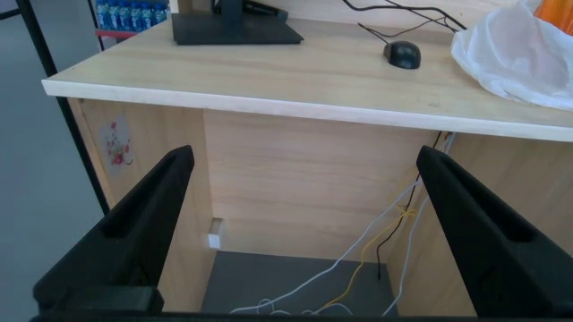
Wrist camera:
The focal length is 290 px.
(1) How far off is pixel (277, 204) from whoever took this picture?
Solution: I'd estimate 108.0 cm.
(2) does the camera sit more than 59 cm from pixel (513, 20)
Solution: no
(3) So how far away from us is pixel (546, 211) in this picture?
Solution: I'd say 55.2 cm.
(4) Please tell me whether pixel (311, 173) or pixel (180, 280) is farther from the camera.
Solution: Probably pixel (311, 173).
(5) If I'm looking through this camera, how far away is pixel (550, 95)?
Solution: I'd estimate 36.3 cm.
(6) I want to know how far pixel (114, 250) is from the camera.
Solution: I'd estimate 7.6 cm.
